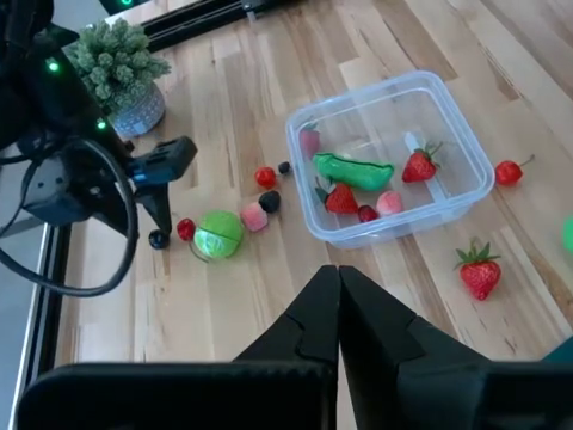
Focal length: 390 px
Query: am i right that the spot at (x=555, y=352) is further from camera than the spot at (x=269, y=56)
Answer yes or no.
Result: no
Query: am i right that the spot at (x=481, y=324) is further from camera than the spot at (x=140, y=240)
Answer yes or no.
Result: no
Query: am i right that the spot at (x=196, y=163) is further from camera than the spot at (x=209, y=312)
Answer yes or no.
Result: yes
Query: How far back from the lens is the spot at (x=252, y=232)? Round it.
Result: Estimated at 44 cm.
Query: Roughly how far is the spot at (x=140, y=240) from the spot at (x=196, y=163) in the actual scene? Round it.
Result: Roughly 12 cm in a straight line.
